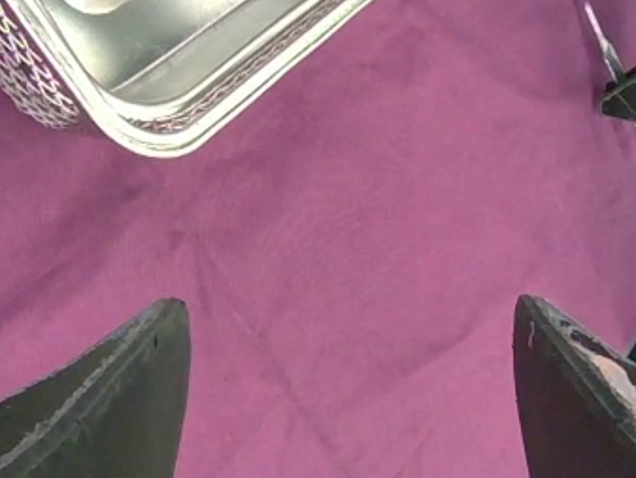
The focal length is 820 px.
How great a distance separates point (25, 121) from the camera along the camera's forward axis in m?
0.28

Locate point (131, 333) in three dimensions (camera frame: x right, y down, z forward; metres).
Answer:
(-0.027, 0.014, 0.122)

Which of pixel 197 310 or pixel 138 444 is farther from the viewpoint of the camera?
pixel 197 310

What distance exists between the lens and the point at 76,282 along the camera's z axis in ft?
0.97

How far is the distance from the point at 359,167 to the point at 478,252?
0.10m

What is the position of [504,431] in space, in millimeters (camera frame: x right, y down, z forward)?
(108, 111, 468)

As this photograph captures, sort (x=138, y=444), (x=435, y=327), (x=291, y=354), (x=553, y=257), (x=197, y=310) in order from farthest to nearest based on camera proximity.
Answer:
(x=553, y=257), (x=435, y=327), (x=291, y=354), (x=197, y=310), (x=138, y=444)

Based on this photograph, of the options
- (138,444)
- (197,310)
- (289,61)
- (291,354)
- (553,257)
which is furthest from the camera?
(553,257)

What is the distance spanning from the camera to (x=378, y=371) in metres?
0.40

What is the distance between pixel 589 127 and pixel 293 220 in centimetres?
24.1

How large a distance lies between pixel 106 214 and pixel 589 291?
1.097 ft

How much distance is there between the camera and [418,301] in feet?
1.35

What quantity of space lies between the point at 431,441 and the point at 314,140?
6.84 inches

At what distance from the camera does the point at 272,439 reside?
35.8 cm

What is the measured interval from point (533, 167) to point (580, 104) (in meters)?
0.06

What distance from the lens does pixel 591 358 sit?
0.11 m

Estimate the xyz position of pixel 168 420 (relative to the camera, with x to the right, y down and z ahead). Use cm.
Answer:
(-2.4, 2.9, 13.4)

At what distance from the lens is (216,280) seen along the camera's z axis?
33.2 cm

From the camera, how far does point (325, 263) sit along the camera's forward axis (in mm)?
369

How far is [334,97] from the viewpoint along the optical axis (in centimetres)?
36.5

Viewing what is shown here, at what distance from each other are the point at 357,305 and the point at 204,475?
4.06 inches

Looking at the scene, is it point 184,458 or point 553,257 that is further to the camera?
point 553,257

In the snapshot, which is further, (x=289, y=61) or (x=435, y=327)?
(x=435, y=327)
